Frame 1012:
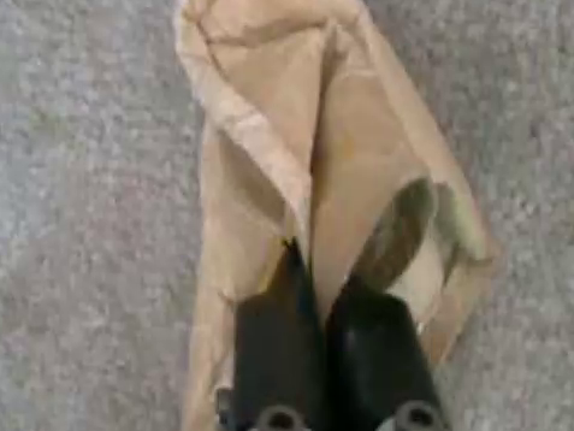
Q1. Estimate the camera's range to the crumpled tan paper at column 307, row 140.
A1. Looks like 12.7 cm.

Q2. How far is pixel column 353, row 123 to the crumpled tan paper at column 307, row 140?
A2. Roughly 1.0 cm.

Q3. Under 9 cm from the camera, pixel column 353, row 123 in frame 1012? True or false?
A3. False

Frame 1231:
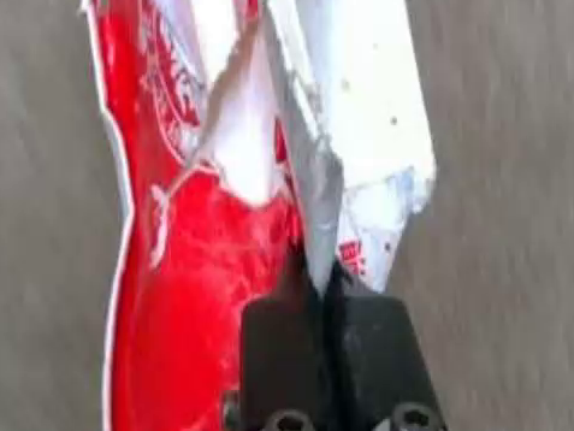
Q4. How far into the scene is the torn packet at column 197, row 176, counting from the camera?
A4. 14.7 cm or so.

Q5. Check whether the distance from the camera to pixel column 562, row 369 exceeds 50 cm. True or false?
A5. False

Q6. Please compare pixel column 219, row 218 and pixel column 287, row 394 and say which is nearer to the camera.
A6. Pretty sure it's pixel column 287, row 394.

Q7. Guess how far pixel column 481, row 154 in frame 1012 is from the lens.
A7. 13.9 cm.

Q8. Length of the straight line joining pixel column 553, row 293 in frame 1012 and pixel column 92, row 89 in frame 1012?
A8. Just about 11.5 cm.

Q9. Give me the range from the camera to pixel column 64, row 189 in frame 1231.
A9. That's 27.8 cm.

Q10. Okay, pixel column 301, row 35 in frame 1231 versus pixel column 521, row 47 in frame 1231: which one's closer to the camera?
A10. Closer: pixel column 301, row 35 in frame 1231

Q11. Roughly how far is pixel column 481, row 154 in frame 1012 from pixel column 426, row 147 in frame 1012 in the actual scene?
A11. approx 1.9 cm

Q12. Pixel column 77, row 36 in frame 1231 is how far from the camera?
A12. Estimated at 30.5 cm.

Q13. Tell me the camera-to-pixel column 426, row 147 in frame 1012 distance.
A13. The depth is 12.8 cm.

